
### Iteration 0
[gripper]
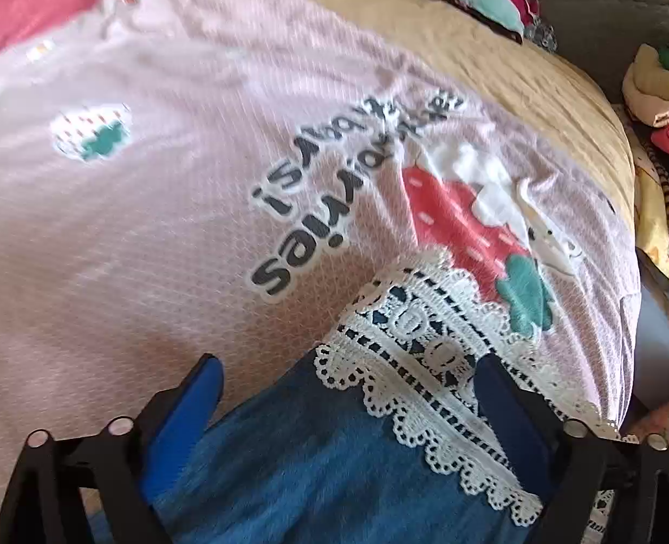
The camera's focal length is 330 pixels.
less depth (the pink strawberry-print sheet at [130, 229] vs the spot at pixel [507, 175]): the pink strawberry-print sheet at [130, 229]
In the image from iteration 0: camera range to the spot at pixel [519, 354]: 12.1 cm

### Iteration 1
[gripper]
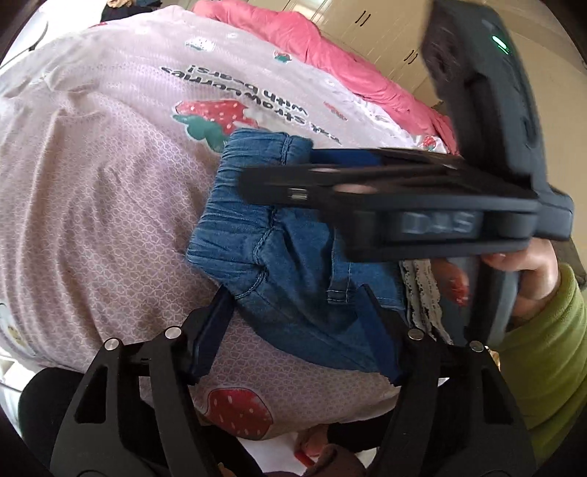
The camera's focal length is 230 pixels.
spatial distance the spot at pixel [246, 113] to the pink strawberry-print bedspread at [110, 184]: 17.5 cm
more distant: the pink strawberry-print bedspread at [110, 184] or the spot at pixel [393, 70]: the spot at pixel [393, 70]
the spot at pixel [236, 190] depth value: 10.1 cm
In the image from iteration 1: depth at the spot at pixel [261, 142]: 11.6 cm
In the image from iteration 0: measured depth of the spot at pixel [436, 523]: 9.4 cm
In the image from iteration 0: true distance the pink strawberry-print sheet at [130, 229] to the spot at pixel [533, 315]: 20.9 cm
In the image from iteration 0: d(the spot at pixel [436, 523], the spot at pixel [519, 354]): 7.6 cm
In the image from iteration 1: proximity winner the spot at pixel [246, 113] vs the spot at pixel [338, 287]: the spot at pixel [338, 287]
